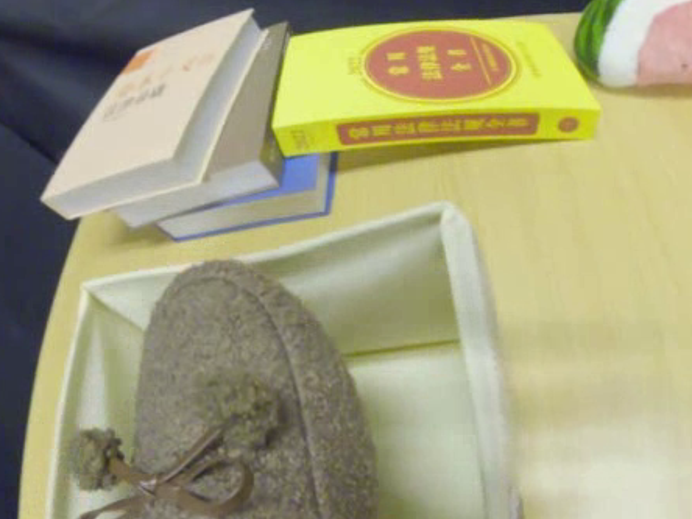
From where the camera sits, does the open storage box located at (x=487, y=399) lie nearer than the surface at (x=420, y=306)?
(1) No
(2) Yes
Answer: (2)
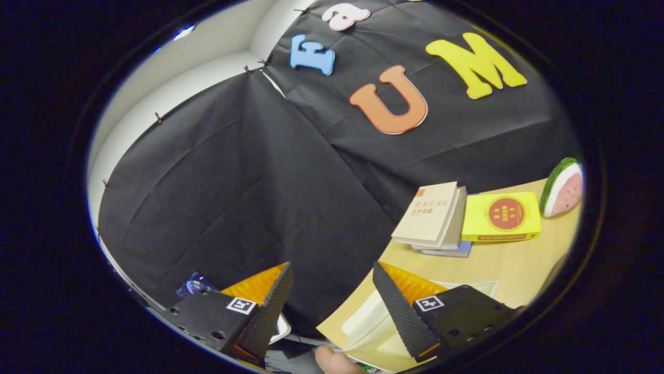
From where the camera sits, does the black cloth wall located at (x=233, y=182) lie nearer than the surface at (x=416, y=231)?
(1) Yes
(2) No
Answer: (2)
